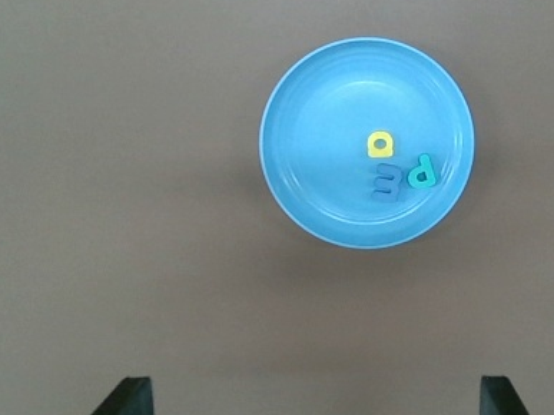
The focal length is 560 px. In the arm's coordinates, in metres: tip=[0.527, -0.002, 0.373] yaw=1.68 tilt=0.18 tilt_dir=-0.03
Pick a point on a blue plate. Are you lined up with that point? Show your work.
Blue plate: at (364, 195)
Going straight down, the gripper lands at: (352, 138)
Offset right in the image: about 0.010 m
Offset up in the image: about -0.054 m
Image right, in the arm's axes = (cos(yaw), sin(yaw)) = (cos(1.68), sin(1.68)) = (-0.109, 0.994)
Image up, in the arm's axes = (-sin(yaw), cos(yaw)) = (-0.994, -0.109)
Move = offset right * image right + offset up * image up = 0.010 * (-0.109, 0.994) + (-0.054) * (-0.994, -0.109) = (0.053, 0.016) m
Target = tip + move = (0.527, -0.002) + (0.053, 0.016) = (0.580, 0.014) m
Length of the move = sqrt(0.053^2 + 0.016^2) = 0.055 m
Lined up (within 0.02 m)? 0.055 >= 0.02, so no
